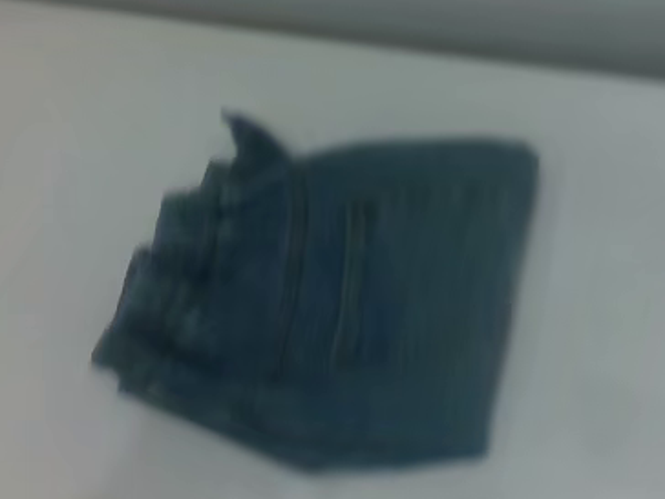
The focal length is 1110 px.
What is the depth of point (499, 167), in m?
0.75
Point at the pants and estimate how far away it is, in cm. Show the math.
Location: (331, 304)
Edges: (279, 459), (339, 148)
Span in pixels = sqrt((339 - 279)**2 + (459 - 148)**2) = 317 px
Actual span ~ 22.6 cm
Depth = focal length * actual span / span in pixels = 1110 * 22.6 / 317 = 79.1 cm
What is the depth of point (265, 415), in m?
0.72
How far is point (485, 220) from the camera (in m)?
0.74
